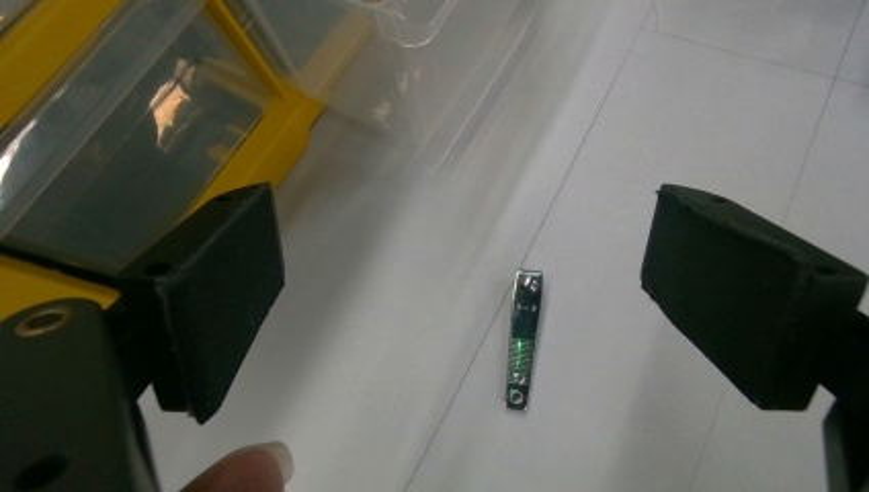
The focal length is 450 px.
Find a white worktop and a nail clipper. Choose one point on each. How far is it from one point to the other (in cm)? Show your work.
White worktop: at (718, 124), depth ≈ 21.4 cm
Nail clipper: at (523, 339), depth ≈ 18.6 cm
Difference across the image ≈ 14.0 cm
Depth difference = 21.4 - 18.6 = 2.8 cm
Distance = √(difference across the image² + depth difference²) = √(14.0² + 2.8²) = 14.3 cm
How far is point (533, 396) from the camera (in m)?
0.18
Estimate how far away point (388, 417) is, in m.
0.19
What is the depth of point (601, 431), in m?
0.17
